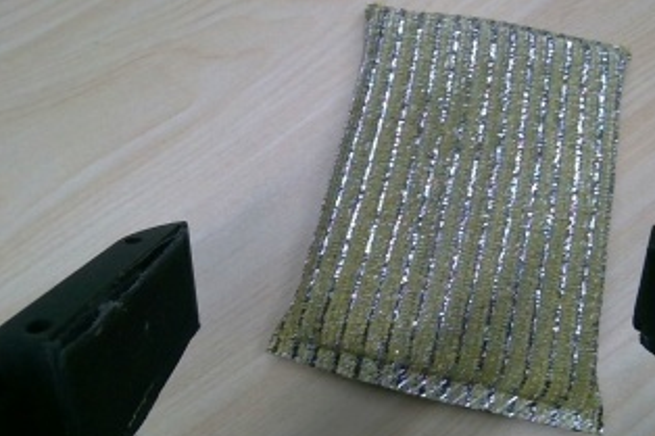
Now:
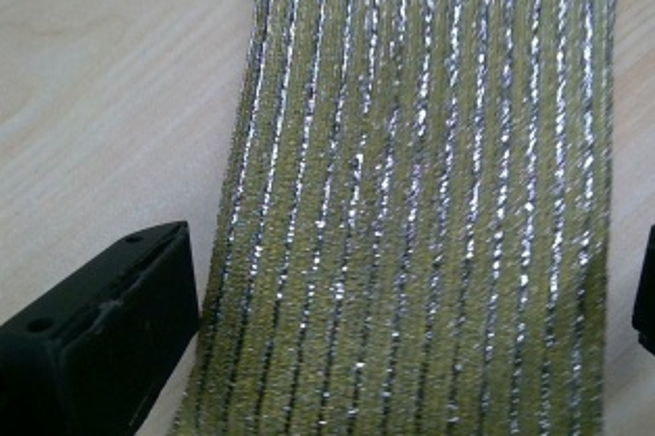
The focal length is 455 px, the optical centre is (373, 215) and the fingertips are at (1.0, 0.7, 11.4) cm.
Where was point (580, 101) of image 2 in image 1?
[594, 131]
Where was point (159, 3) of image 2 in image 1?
[292, 41]
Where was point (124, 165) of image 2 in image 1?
[258, 153]
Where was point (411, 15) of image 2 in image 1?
[479, 61]
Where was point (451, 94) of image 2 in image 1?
[503, 116]
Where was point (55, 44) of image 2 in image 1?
[214, 65]
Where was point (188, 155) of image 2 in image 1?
[307, 149]
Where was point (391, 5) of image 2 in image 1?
[464, 53]
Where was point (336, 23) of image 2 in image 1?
[426, 61]
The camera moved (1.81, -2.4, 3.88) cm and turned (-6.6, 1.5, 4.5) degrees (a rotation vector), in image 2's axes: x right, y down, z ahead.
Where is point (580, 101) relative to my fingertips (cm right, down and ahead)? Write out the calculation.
Same point in image 1: (594, 131)
Lens distortion: small
With the camera's turn undone = (594, 131) rotated by (6.6, -1.5, -4.5) degrees = (577, 60)
Disparity in y = 60 - 101 = -41 px
Pixels from centre = 60 - 215 = -155 px
Depth = (focal length * move down - pixels from centre * move ahead) / disparity = (455 * (-2.4) - (-155) * 3.88) / (-41) = (-1092 - (-601.4)) / (-41) = -490.6 / (-41) = 12.0 cm
Right of the camera = (x - centre x) * depth / focal length = (580 - 373) * 12.0 / 455 = 5.5 cm
Down from the camera = (y - centre y) * depth / focal length = (101 - 215) * 12.0 / 455 = -3.0 cm
From the fingertips = (right, down, depth) - fingertips = (5.5, -3.0, 12.0) - (1.0, 0.7, 11.4) = (4.5, -3.7, 0.6) cm
Between the fingers? no
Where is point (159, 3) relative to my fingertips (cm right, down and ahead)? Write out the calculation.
Same point in image 1: (292, 41)
Lens distortion: small
With the camera's turn undone = (292, 41) rotated by (6.6, -1.5, -4.5) degrees = (259, -15)
Disparity in x = 259 - 159 = 100 px
Pixels from centre = 259 - 373 = -114 px
Depth = (focal length * move right - pixels from centre * move ahead) / disparity = (455 * 1.81 - (-114) * 3.88) / 100 = (823.55 - (-442.32)) / 100 = 1265.87 / 100 = 12.7 cm
Right of the camera = (x - centre x) * depth / focal length = (159 - 373) * 12.7 / 455 = -6.0 cm
Down from the camera = (y - centre y) * depth / focal length = (3 - 215) * 12.7 / 455 = -5.9 cm
From the fingertips = (right, down, depth) - fingertips = (-6.0, -5.9, 12.7) - (1.0, 0.7, 11.4) = (-7.0, -6.6, 1.3) cm
Between the fingers? no
